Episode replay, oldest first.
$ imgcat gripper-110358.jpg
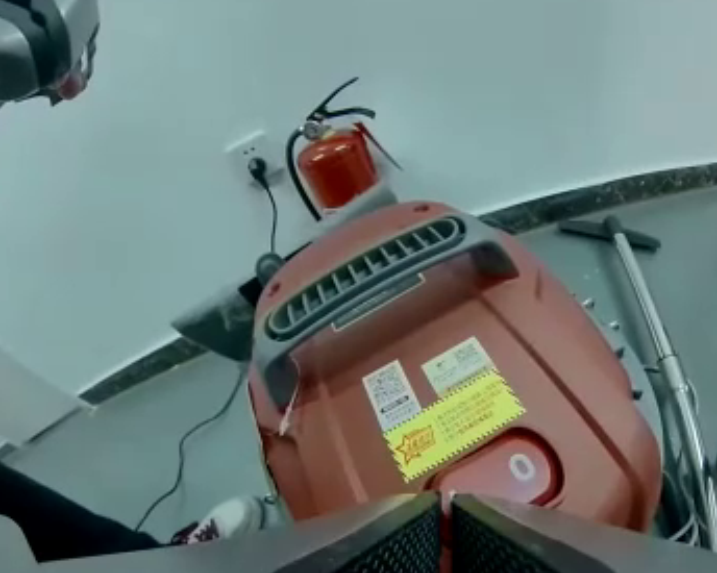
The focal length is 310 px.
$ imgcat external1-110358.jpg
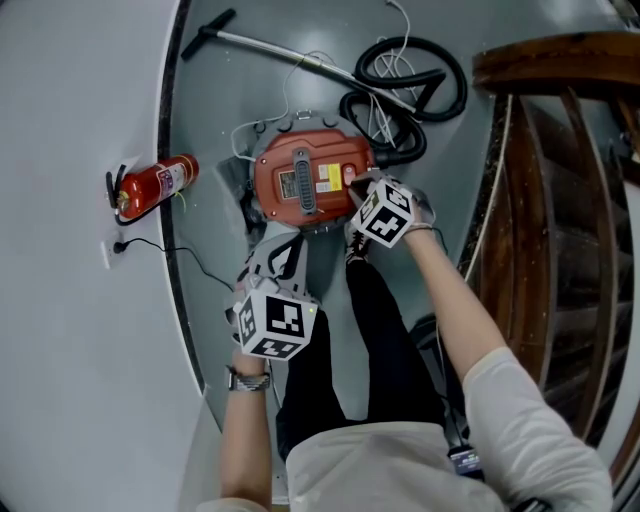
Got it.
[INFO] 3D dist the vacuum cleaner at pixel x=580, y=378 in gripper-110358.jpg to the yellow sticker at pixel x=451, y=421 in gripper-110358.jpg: 0.064 m.
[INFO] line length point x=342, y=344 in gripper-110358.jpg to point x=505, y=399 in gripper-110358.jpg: 0.092 m.
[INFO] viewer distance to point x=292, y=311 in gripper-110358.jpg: 0.152 m.
